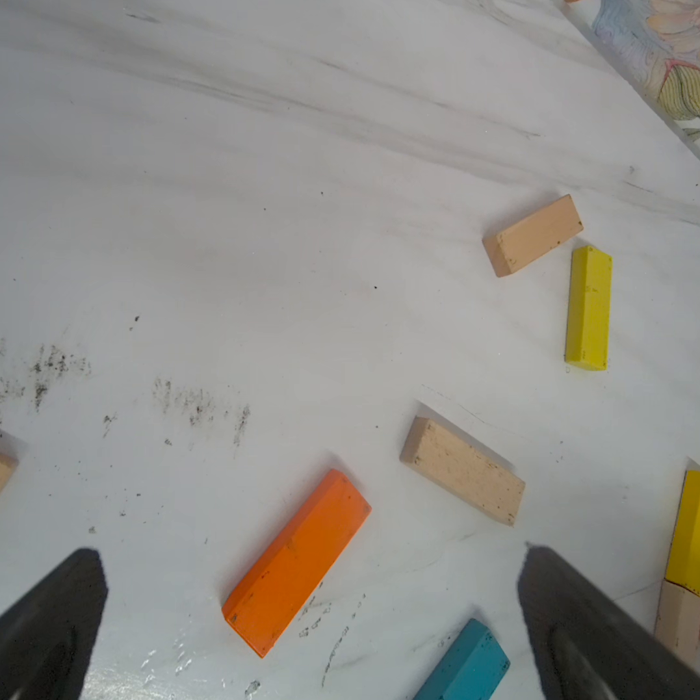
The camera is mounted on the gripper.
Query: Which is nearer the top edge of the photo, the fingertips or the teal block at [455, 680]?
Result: the fingertips
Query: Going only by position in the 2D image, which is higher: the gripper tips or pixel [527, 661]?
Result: the gripper tips
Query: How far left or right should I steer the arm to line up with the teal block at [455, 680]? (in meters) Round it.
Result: right: 0.08 meters
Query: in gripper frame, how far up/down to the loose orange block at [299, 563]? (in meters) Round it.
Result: down: 0.12 meters
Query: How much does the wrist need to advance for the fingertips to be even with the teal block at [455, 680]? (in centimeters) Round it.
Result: 8 centimeters
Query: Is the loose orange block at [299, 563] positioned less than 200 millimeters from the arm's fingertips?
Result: yes
